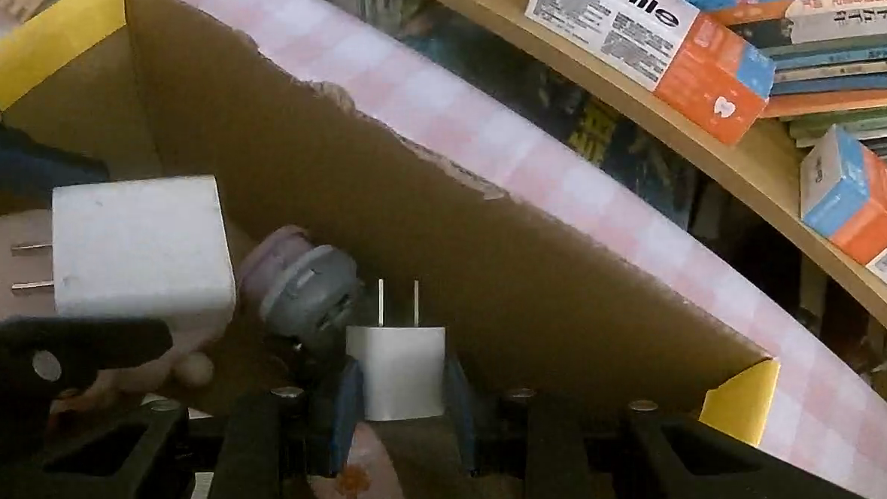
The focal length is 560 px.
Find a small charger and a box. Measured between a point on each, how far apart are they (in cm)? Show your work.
Small charger: at (393, 370), depth ≈ 13.6 cm
Box: at (493, 252), depth ≈ 14.3 cm
Gap in the image plane ≈ 3.9 cm
Depth gap = 14.3 − 13.6 = 0.7 cm
Straight-line distance = √(gap in the image plane² + depth gap²) = √(3.9² + 0.7²) = 4.0 cm
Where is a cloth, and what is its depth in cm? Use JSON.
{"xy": [569, 178], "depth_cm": 29.2}
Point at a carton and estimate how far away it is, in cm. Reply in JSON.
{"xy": [652, 31], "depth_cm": 26.2}
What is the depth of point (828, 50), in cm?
24.2
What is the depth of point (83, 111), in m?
0.183
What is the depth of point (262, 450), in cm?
7.8
